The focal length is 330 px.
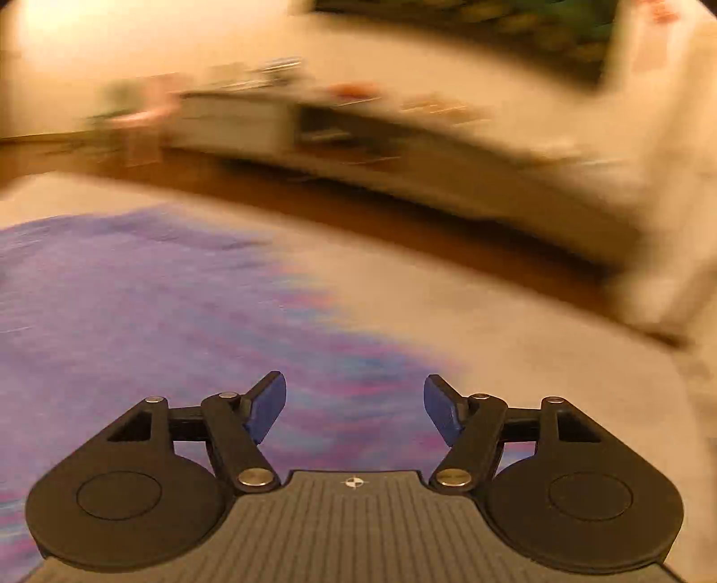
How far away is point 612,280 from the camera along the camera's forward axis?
130.9 cm

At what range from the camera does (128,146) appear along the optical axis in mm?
1698

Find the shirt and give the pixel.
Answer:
(148, 323)

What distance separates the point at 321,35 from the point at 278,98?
0.471m

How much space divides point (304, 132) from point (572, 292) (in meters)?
1.437

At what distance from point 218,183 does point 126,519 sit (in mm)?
1763

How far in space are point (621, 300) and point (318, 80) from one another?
6.082 ft

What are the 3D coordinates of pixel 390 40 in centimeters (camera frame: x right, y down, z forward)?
(15.2, -124.9, 122.2)

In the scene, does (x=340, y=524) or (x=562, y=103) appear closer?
(x=340, y=524)

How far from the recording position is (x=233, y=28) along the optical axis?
1309 mm

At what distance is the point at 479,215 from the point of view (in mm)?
1328

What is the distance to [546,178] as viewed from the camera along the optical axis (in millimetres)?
1136

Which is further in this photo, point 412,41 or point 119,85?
point 119,85

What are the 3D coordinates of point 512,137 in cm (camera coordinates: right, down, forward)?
(71.1, -78.0, 130.5)

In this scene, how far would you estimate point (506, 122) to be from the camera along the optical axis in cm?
127.4

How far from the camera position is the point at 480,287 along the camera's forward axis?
34.9cm

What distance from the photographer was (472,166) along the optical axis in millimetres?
1208

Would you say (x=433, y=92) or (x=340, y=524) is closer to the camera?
(x=340, y=524)
